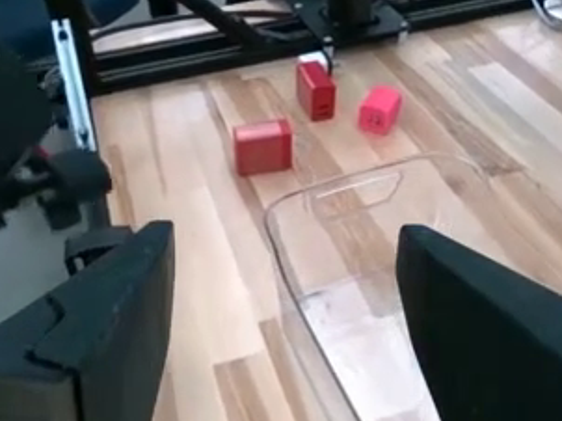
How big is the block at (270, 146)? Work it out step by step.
Actual size ~ 5.7 cm
Edges: (235, 152), (292, 143)
Apparent size = sqrt((292 - 235)**2 + (152 - 143)**2) = 58 px
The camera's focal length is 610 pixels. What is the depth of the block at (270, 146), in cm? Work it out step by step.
Depth = focal length * actual size / apparent size = 610 * 5.7 / 58 = 59.9 cm
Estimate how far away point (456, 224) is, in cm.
54.4
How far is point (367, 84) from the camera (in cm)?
73.6
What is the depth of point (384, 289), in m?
0.492
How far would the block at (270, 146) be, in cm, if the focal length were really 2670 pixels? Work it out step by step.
Depth = focal length * actual size / apparent size = 2670 * 5.7 / 58 = 262.4 cm
